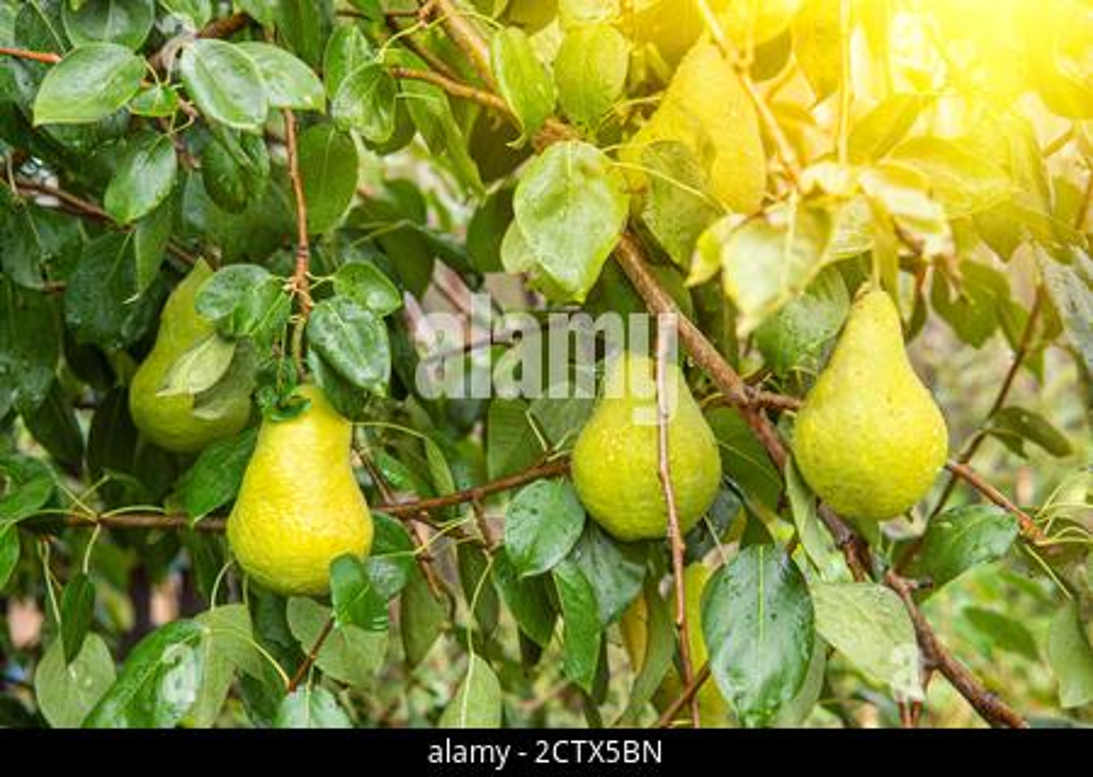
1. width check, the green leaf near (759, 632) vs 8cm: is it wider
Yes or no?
no
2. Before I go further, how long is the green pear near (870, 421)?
10.0cm
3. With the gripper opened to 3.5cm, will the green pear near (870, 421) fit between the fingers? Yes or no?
no
